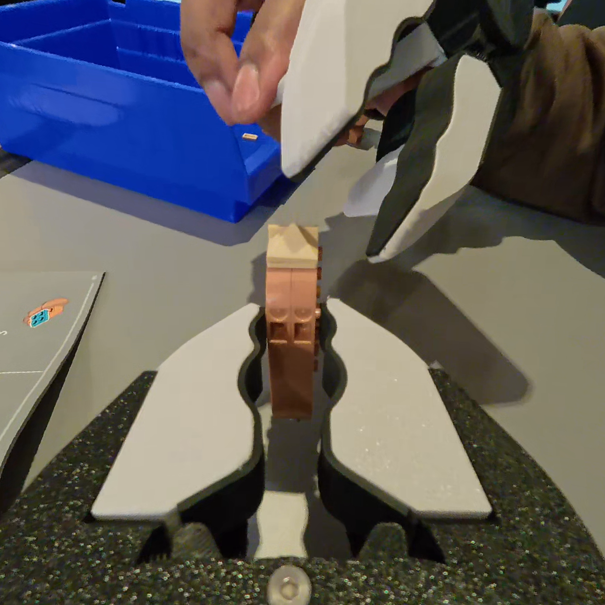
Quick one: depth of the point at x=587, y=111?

About 28.8 centimetres from the camera.

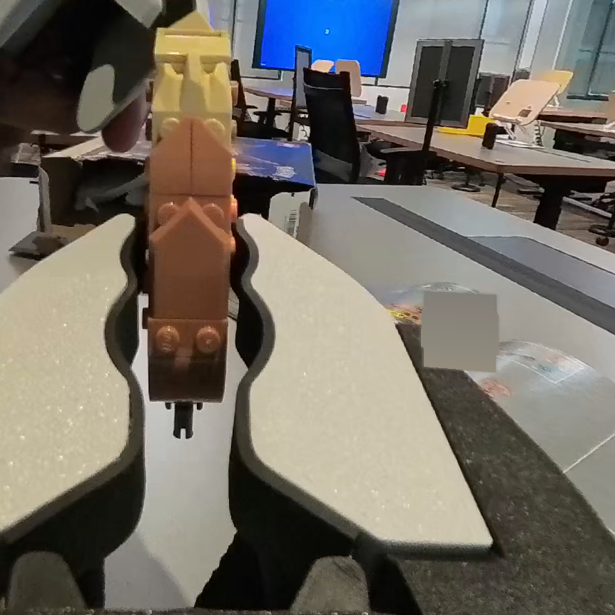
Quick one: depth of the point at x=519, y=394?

About 34.3 centimetres from the camera.

